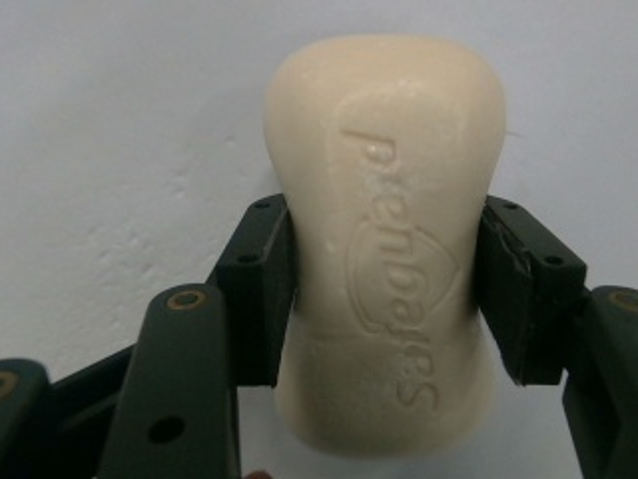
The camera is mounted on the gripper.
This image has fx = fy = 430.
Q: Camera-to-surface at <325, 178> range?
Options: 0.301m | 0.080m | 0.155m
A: 0.080m
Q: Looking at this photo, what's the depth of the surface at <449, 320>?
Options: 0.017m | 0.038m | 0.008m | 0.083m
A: 0.083m
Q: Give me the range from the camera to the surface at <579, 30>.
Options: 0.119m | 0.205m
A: 0.119m
